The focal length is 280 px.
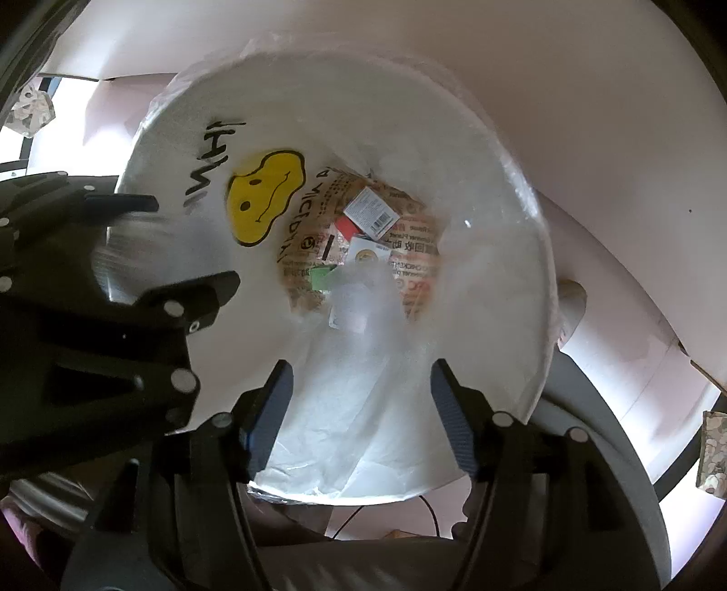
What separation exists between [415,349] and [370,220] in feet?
0.51

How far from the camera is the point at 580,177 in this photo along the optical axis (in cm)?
22.0

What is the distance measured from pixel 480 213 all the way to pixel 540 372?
0.07 meters

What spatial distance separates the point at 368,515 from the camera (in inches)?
20.62

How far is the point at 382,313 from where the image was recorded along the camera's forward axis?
13.70 inches

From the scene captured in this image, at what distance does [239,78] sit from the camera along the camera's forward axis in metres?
0.09

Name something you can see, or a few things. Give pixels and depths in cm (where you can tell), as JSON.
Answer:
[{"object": "cable", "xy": [432, 513]}, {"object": "bin", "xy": [500, 182], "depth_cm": 7.9}]

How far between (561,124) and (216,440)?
1.229ft

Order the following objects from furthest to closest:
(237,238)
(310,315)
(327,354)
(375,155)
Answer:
(310,315) → (327,354) → (237,238) → (375,155)

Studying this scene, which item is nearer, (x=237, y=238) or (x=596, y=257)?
(x=237, y=238)

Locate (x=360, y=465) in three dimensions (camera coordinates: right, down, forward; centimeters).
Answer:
(0.0, 11.0, 15.9)

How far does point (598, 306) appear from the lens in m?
0.32

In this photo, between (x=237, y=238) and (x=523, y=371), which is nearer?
(x=523, y=371)

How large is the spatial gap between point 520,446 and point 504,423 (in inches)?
0.43

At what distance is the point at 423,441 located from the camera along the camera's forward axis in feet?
0.50

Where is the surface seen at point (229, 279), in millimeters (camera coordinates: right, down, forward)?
(-59, -8, 116)

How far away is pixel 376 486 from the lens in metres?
0.14

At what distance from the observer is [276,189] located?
24.4 cm
